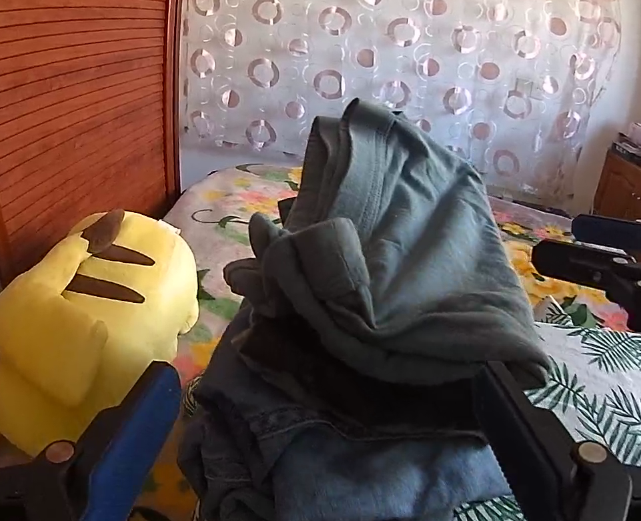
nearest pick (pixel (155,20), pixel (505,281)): Pixel (505,281)
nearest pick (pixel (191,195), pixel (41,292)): Pixel (41,292)
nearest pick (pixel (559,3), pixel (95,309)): Pixel (95,309)
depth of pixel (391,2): 155.3 centimetres
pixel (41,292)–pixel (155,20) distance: 74.8 centimetres
